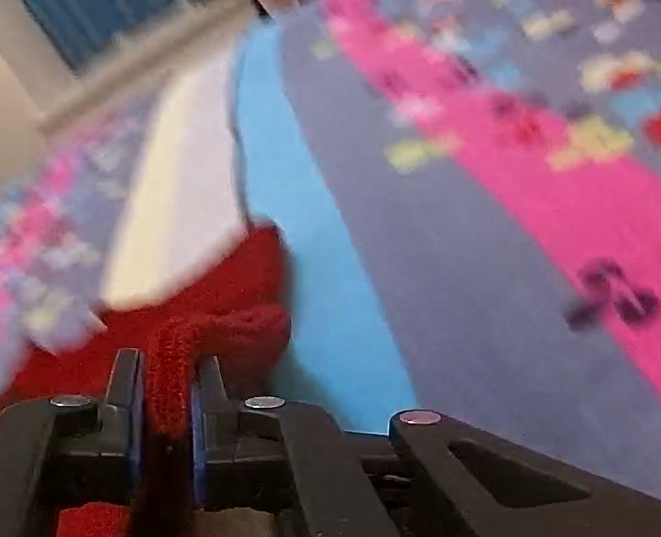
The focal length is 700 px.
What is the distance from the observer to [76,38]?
268.8cm

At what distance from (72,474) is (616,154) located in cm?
53.1

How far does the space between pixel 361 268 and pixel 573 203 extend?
7.18 inches

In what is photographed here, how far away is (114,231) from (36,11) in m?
2.09

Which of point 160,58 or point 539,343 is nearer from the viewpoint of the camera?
point 539,343

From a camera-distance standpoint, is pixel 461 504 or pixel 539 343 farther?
pixel 539 343

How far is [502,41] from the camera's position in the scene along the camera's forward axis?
86.3cm

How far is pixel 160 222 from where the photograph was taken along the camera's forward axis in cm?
94.1

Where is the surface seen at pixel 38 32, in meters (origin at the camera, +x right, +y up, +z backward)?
(-1.165, 0.959, -2.576)

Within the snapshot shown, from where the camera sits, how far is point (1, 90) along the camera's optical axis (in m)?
2.12

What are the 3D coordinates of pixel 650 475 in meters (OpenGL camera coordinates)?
(0.161, -0.102, -0.313)

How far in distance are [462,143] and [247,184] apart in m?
0.31

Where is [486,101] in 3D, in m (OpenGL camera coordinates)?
(0.173, 0.174, -0.739)

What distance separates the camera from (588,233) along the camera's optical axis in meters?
0.48

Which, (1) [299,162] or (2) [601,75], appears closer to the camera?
(2) [601,75]

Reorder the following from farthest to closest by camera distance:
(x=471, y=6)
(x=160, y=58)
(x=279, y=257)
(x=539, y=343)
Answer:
(x=160, y=58) > (x=471, y=6) > (x=279, y=257) > (x=539, y=343)

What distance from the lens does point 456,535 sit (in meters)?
0.07

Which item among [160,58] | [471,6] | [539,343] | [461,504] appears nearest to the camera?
[461,504]

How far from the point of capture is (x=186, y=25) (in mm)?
2220

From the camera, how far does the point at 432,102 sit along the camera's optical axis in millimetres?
811

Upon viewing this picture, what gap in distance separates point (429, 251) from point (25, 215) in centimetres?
108.3

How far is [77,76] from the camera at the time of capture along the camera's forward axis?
2.64 m

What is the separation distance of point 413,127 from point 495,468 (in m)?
0.72
